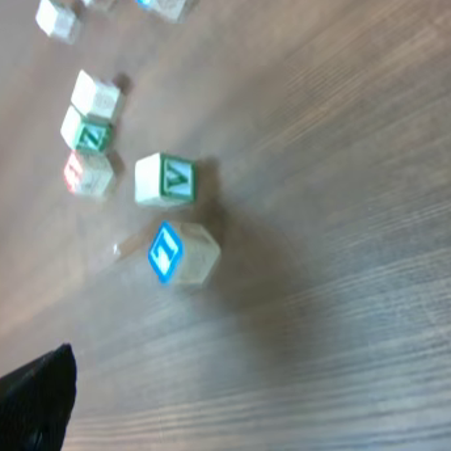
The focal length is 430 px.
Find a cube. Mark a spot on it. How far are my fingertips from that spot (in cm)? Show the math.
Where the fingertips would meet: at (279, 373), depth ≈ 9.5 cm
Cube: at (167, 178), depth ≈ 28.5 cm
Forward = object depth - fingertip depth = 28.5 - 9.5 = 19.0 cm
Right of the fingertips ≈ -7.6 cm
Down from the fingertips ≈ -6.0 cm
Straight-line distance = sqrt(forward^2 + right^2 + down^2) = sqrt(19.0^2 + (-7.6)^2 + (-6.0)^2) = 21.3 cm
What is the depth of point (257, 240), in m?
0.257
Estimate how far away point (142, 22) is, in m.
0.382
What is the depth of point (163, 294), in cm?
31.5
